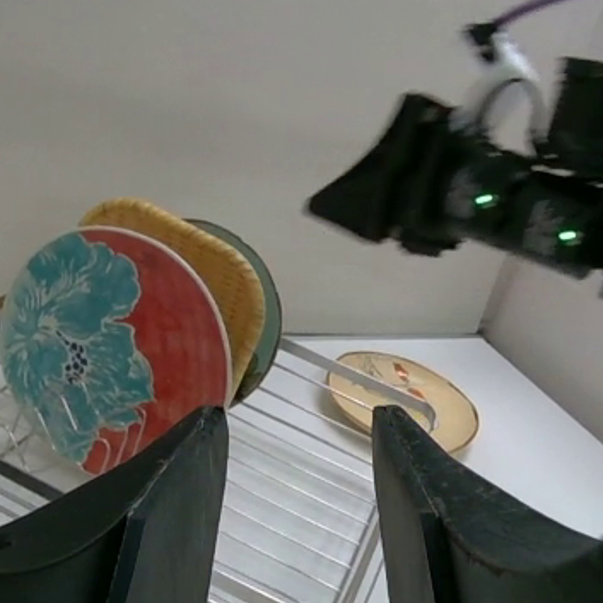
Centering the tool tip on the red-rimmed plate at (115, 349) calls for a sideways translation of 167 millimetres to the left.
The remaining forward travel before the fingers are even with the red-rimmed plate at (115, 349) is 267 millimetres.
